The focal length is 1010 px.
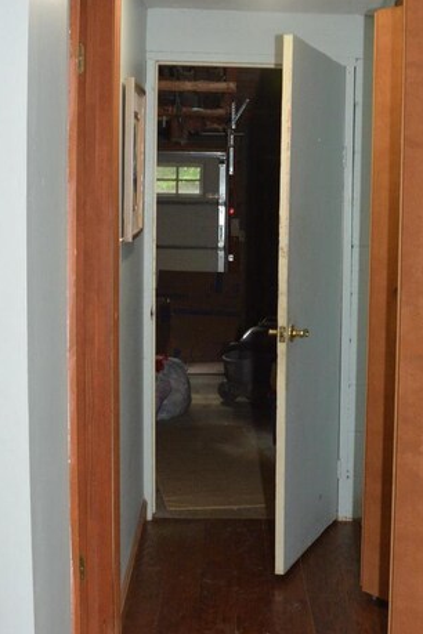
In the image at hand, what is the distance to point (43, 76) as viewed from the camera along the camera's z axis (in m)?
1.97

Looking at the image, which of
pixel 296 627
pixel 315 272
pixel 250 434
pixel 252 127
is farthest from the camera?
pixel 252 127

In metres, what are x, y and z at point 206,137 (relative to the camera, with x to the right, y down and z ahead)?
(-0.04, -1.62, 9.10)

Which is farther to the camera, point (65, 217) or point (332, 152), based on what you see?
point (332, 152)

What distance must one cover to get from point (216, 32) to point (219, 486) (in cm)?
231

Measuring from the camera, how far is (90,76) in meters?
3.17

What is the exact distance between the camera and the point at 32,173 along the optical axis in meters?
1.87

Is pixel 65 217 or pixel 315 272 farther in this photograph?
pixel 315 272

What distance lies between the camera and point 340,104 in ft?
14.8

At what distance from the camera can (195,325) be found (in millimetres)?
9099

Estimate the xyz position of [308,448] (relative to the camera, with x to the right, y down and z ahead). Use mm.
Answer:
(414, 556, 4257)

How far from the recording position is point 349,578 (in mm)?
4066

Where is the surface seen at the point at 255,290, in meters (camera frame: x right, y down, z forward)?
(0.39, -0.23, 8.95)

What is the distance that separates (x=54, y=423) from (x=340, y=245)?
268 centimetres

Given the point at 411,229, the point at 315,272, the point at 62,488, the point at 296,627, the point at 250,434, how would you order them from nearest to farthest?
the point at 62,488 < the point at 411,229 < the point at 296,627 < the point at 315,272 < the point at 250,434

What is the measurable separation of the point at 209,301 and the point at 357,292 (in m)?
4.47

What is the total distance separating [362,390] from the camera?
185 inches

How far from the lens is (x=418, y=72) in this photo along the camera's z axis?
288 centimetres

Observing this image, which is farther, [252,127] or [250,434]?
[252,127]

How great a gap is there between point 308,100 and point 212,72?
3438 millimetres

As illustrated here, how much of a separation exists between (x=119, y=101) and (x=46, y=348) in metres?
1.50

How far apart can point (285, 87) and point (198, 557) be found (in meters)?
1.97

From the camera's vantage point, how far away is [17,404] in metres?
1.87
